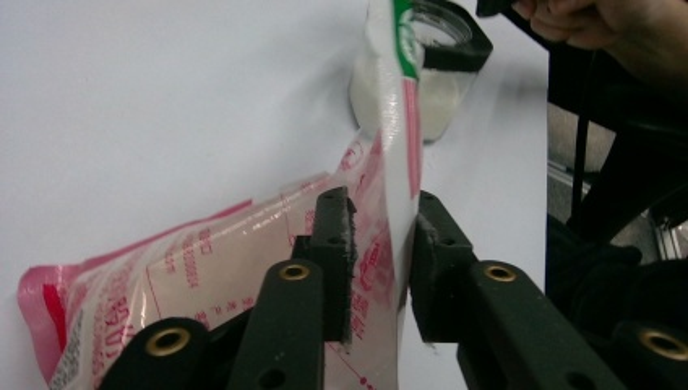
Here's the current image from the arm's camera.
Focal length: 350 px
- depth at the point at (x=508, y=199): 26.6 cm
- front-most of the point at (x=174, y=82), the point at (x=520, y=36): the point at (x=174, y=82)
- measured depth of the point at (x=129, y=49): 27.7 cm
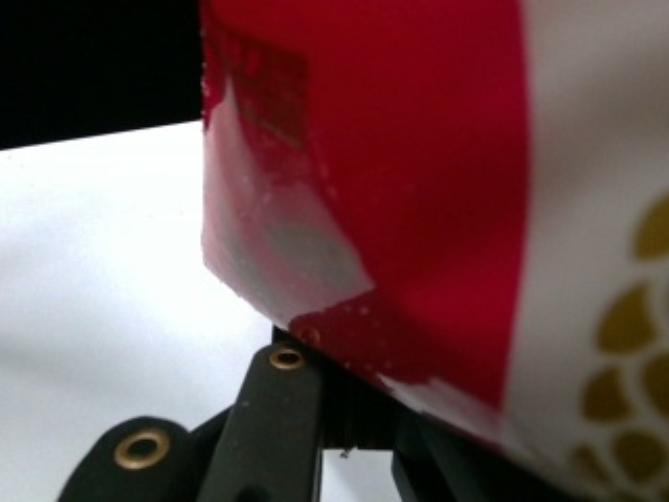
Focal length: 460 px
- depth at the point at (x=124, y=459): 5.5 cm
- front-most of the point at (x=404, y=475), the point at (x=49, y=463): the point at (x=404, y=475)
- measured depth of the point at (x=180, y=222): 28.2 cm
